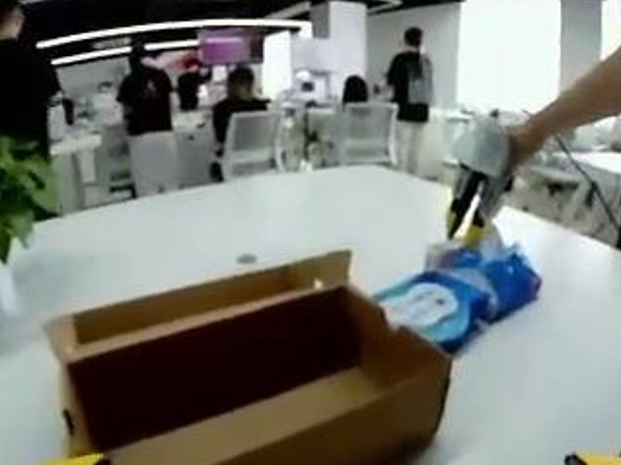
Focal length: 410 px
- What's farther from the viewpoint: the spot at (433,39) or the spot at (312,71)? Tell me briefly.
- The spot at (433,39) is farther.
- The spot at (86,185) vs the spot at (324,12): is the first one farther from the camera? (yes/no)
- no
- Next, the distance between the spot at (324,12) and the spot at (433,39). Tell me briefly.
- Roughly 6.2 ft in a straight line.
- For the spot at (489,100) and the spot at (222,294), which is farther from the camera? Tell me briefly.
- The more distant is the spot at (489,100).
- how far apart the spot at (312,71) and the spot at (84,427)
Tell me briefly.
- Somewhere around 13.6 ft.
